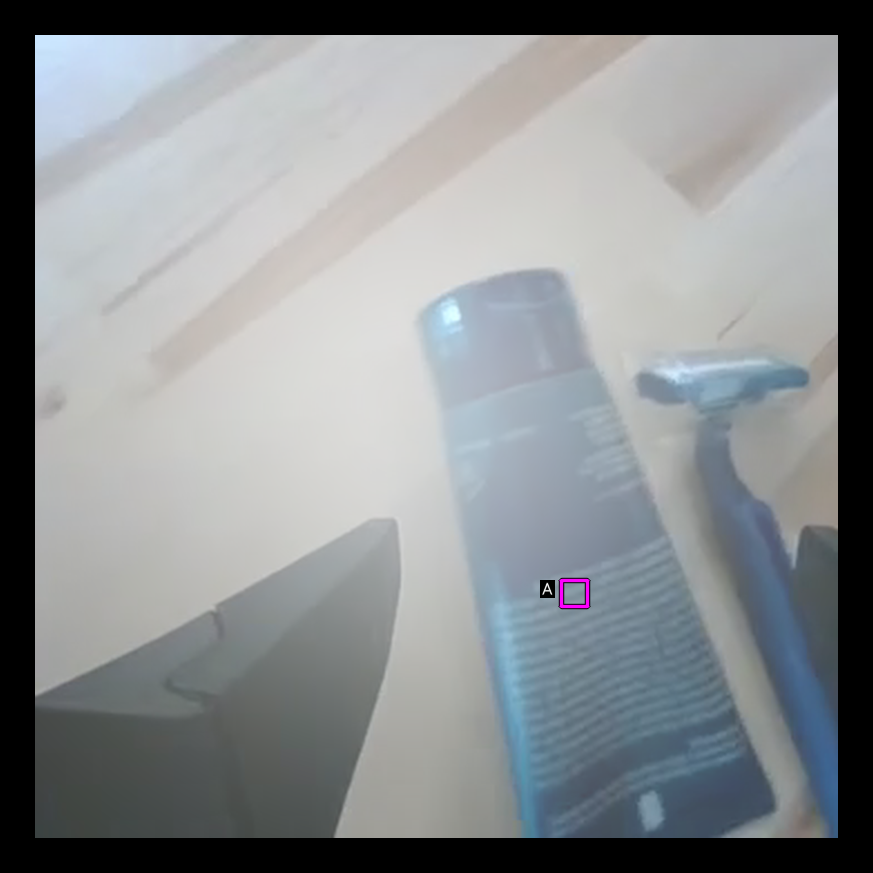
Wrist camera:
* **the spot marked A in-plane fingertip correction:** Left: 4 millimeters; down: 5 millimeters.
